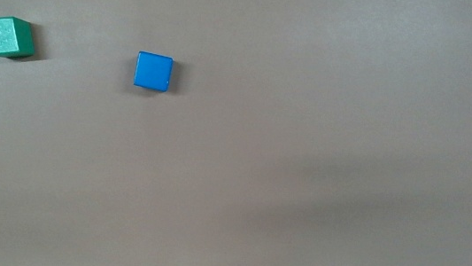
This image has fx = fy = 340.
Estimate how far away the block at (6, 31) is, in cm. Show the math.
True size ≈ 5.5 cm
Edge pixels: (5, 16), (9, 57)
Size in pixels = √((9 − 5)² + (57 − 16)²) = 41 px
Distance from the camera = focal length × true size ÷ size in pixels = 340 × 5.5 ÷ 41 = 45.6 cm
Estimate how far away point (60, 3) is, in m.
0.523
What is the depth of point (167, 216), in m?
0.602
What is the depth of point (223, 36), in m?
0.535
